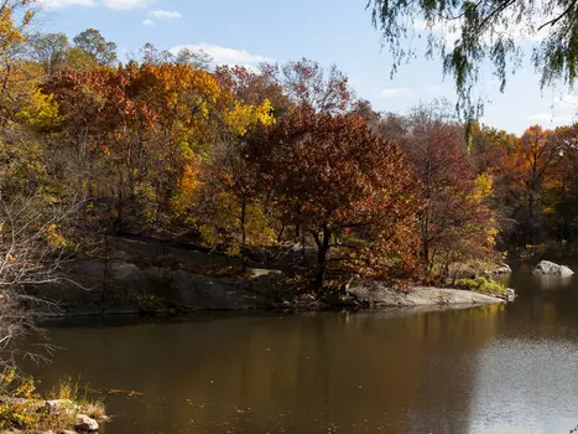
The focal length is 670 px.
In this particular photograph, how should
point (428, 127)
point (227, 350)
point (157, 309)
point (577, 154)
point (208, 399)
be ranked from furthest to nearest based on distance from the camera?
point (577, 154), point (428, 127), point (157, 309), point (227, 350), point (208, 399)

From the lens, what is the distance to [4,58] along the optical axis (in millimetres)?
8246

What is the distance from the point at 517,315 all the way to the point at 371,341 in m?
7.25

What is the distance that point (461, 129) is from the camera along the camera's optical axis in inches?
1485

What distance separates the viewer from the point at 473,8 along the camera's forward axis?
26.1 feet

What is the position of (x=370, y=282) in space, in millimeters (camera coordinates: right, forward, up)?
(2993, 24698, -2379)

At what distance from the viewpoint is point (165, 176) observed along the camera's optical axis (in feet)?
89.9

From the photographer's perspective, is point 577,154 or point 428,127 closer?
point 428,127

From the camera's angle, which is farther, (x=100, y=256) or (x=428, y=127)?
(x=428, y=127)

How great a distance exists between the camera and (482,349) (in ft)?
56.1

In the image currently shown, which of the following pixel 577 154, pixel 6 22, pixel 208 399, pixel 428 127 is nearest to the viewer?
pixel 6 22

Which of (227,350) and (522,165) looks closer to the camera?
(227,350)

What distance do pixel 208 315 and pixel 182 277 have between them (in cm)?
201

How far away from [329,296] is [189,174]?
7.65 meters

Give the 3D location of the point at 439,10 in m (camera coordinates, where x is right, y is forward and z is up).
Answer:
(1.77, 7.89, 2.42)

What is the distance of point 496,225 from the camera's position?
97.9 feet

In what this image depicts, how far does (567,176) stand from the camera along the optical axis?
46955 mm

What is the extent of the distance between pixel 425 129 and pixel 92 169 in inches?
607

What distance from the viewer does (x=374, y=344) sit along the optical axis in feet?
57.9

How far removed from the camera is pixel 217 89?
102 feet

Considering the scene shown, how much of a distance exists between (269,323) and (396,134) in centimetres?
2376

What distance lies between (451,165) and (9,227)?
1763cm

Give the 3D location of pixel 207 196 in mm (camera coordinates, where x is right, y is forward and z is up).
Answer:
(-3018, 24938, 755)
